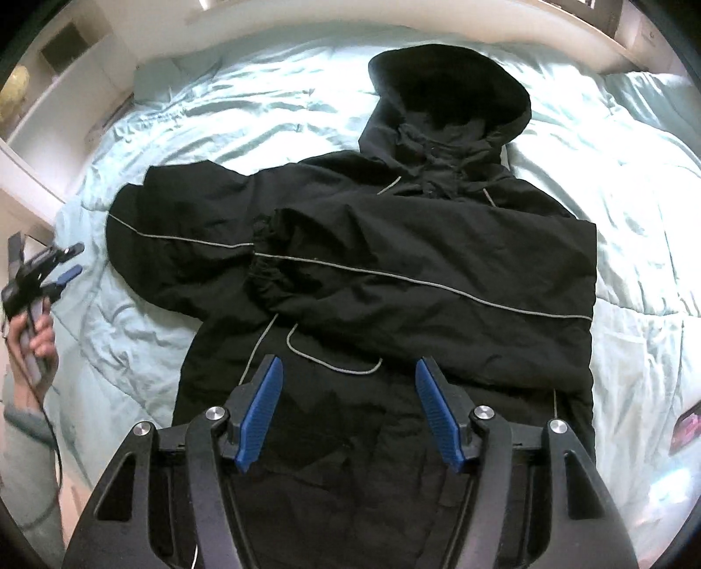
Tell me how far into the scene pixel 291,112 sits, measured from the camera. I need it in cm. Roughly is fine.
40 centimeters

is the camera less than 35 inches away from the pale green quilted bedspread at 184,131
yes

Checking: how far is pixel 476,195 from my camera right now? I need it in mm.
314 millimeters

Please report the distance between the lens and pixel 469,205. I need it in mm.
290 millimeters

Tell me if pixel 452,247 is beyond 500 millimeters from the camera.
no

